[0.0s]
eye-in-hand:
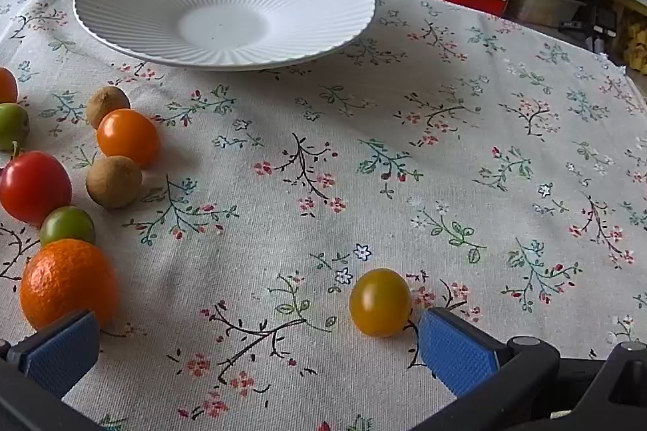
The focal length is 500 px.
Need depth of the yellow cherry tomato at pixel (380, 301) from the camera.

20.8 cm

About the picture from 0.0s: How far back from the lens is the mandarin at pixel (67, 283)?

17.8 cm

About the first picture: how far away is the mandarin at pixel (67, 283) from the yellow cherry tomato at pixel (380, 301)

13.0 cm

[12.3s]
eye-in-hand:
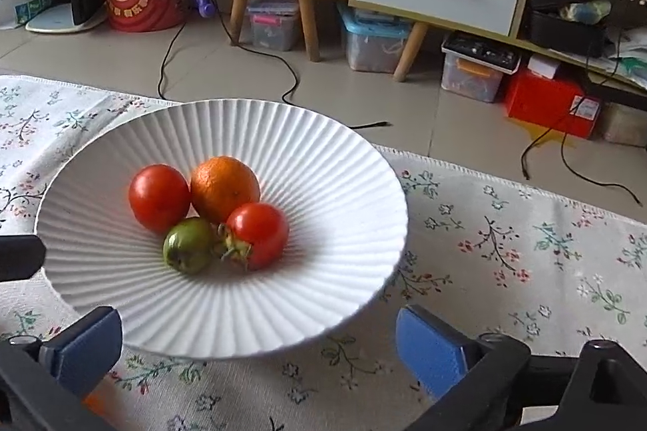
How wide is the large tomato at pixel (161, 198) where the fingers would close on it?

3.7 cm

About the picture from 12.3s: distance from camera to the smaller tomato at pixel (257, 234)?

26.7 cm

